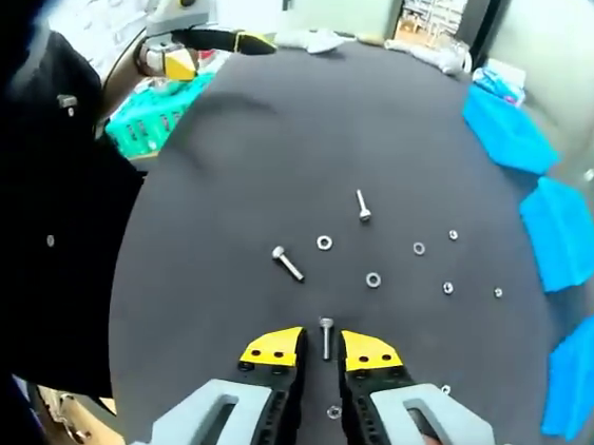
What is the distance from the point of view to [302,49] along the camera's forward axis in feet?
1.117

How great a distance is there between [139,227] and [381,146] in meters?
0.235

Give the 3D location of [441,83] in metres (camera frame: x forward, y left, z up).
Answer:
(0.300, -0.266, 0.271)

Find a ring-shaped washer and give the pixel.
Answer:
[324,243]

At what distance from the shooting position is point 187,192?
174mm

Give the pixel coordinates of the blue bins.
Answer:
[508,132]

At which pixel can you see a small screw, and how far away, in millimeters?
[327, 336], 118 millimeters

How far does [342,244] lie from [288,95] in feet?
0.653

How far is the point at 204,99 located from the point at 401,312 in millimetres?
322

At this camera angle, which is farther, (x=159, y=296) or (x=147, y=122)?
(x=147, y=122)

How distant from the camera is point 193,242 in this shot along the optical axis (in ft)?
0.499

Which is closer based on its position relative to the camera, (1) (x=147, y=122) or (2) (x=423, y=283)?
(2) (x=423, y=283)

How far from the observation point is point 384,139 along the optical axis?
20.2 cm

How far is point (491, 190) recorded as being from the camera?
17.4cm

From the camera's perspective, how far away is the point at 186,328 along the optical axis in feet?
0.402

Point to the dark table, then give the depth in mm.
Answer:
[227, 166], 186 mm

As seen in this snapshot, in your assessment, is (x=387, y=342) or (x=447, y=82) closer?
(x=387, y=342)

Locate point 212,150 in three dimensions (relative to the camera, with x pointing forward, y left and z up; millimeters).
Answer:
(198, 83, 69)

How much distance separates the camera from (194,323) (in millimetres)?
125

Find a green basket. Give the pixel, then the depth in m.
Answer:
(154,118), 1.070 m

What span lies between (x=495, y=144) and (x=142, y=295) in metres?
0.401

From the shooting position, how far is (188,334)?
12.1 centimetres
